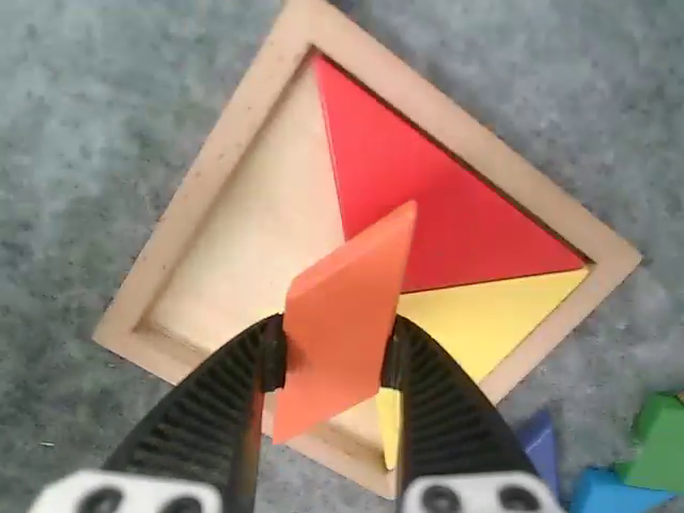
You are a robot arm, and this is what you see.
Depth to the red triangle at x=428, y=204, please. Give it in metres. 0.138 m.
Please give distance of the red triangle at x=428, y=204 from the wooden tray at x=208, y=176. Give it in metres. 0.064 m.
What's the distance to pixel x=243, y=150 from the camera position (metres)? 0.137 m.
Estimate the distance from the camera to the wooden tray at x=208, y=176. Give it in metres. 0.142 m.
